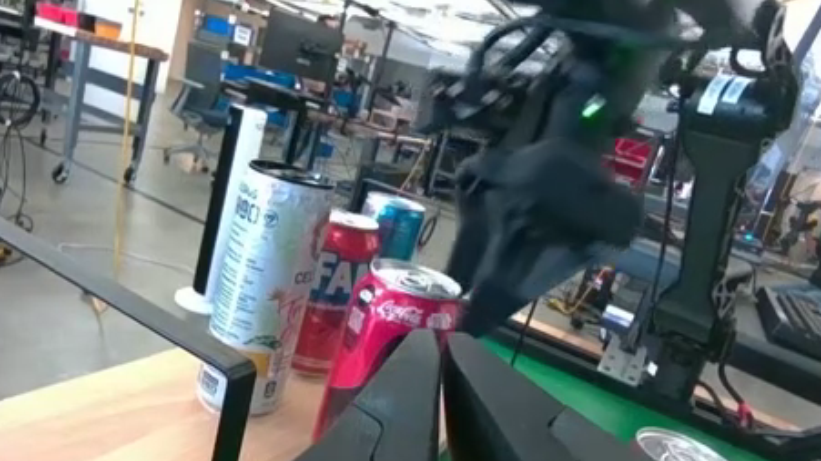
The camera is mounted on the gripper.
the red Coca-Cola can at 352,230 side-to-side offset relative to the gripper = 37 mm left.
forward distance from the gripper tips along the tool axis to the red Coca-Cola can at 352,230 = 307 mm.
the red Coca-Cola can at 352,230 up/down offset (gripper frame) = 73 mm down.
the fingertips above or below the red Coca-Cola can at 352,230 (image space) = Below.
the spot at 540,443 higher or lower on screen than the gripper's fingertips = Lower.
